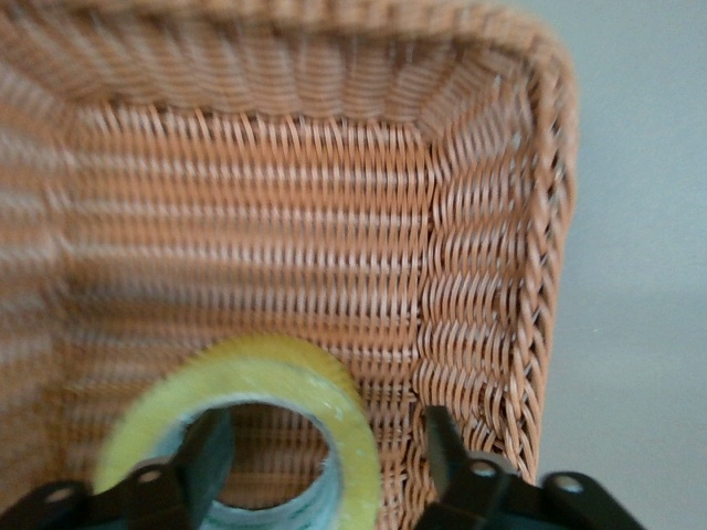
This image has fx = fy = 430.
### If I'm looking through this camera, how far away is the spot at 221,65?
17 centimeters.

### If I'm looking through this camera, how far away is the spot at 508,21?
15 centimeters.

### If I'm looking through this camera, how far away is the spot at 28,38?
16 centimeters.

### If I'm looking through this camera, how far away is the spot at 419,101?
19 centimeters.

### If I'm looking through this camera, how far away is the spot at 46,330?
19 centimeters.

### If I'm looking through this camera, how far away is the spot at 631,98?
22 centimeters.

